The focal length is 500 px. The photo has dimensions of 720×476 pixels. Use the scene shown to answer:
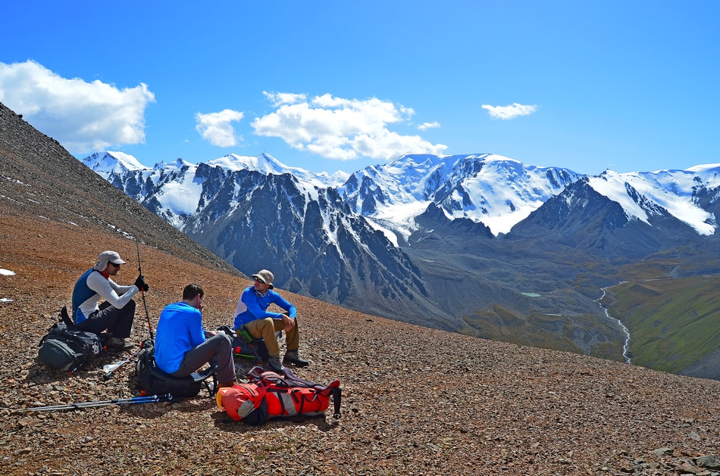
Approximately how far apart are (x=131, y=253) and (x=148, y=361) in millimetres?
25344

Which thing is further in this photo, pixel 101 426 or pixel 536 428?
pixel 536 428

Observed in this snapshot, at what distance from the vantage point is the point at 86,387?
9.66 meters

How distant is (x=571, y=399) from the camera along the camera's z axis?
13391mm

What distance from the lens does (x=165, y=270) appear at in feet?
96.3

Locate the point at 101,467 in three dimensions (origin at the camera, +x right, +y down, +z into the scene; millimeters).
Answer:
(-3716, 3306, 7246)

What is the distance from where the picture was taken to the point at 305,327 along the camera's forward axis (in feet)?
61.3

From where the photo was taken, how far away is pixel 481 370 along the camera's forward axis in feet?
51.9

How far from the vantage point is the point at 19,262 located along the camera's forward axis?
20859 millimetres

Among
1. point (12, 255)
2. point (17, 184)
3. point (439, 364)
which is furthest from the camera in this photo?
point (17, 184)

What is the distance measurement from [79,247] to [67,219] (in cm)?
1257

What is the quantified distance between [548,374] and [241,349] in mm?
9940

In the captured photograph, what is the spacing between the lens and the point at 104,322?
1105cm

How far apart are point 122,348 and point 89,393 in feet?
6.50

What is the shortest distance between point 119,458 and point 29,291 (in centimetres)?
1112

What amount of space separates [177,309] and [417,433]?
5.23 m

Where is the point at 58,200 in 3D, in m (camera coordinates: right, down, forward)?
(-27.59, -3.47, 46.09)

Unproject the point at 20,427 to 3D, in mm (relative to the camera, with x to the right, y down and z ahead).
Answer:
(-5412, 3036, 8031)

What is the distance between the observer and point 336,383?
9.88 meters

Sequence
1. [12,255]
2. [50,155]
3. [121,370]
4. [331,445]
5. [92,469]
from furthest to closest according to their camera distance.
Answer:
1. [50,155]
2. [12,255]
3. [121,370]
4. [331,445]
5. [92,469]

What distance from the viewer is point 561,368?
1733 centimetres

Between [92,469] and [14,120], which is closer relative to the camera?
[92,469]

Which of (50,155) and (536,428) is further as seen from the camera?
(50,155)
